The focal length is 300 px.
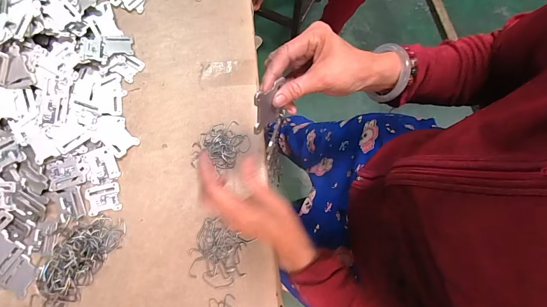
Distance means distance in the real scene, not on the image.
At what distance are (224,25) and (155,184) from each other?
30.3 centimetres

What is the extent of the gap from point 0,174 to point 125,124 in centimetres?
19.1

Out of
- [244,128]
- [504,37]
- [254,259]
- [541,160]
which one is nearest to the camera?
[541,160]

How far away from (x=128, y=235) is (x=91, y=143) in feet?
0.516

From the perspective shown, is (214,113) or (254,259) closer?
(254,259)

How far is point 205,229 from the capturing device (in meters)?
0.443

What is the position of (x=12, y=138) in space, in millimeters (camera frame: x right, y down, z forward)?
(-399, -23, 429)

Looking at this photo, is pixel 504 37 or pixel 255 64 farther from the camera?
pixel 255 64

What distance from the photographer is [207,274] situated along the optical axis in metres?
0.429

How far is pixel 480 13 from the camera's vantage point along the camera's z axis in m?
1.557

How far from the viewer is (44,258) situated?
1.392 feet

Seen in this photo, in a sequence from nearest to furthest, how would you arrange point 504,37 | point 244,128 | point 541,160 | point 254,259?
point 541,160 < point 504,37 < point 254,259 < point 244,128

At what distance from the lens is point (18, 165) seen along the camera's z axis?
0.429 metres

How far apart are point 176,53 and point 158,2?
0.110 m

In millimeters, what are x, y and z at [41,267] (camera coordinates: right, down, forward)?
(-343, 169, 420)

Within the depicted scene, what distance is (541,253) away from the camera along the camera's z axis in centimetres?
19.8

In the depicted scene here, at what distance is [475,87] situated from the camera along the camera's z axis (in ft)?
1.235

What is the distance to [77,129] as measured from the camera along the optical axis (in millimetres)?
449

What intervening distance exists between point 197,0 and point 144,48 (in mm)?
133

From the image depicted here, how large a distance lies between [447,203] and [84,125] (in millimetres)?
494

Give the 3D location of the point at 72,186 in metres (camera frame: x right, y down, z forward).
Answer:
(-0.313, 0.051, 0.445)

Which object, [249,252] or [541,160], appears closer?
[541,160]

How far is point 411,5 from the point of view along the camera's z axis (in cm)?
149.6
